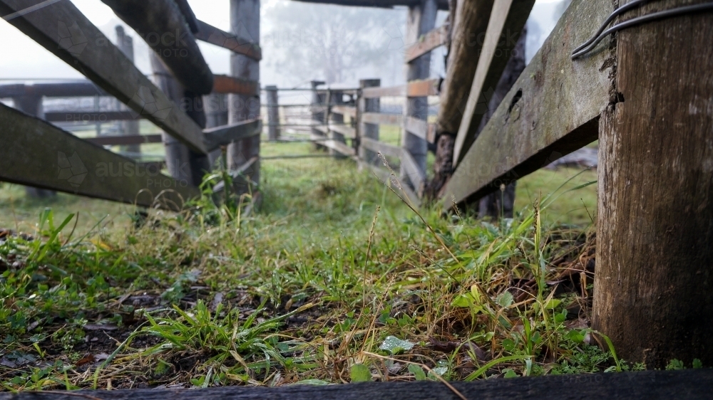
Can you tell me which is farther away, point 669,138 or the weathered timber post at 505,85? weathered timber post at 505,85
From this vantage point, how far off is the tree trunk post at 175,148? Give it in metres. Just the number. 3.7
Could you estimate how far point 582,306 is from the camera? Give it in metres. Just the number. 1.9
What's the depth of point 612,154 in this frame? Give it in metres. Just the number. 1.6
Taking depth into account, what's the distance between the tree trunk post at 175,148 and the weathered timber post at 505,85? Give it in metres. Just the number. 1.9
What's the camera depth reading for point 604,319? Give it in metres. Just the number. 1.7
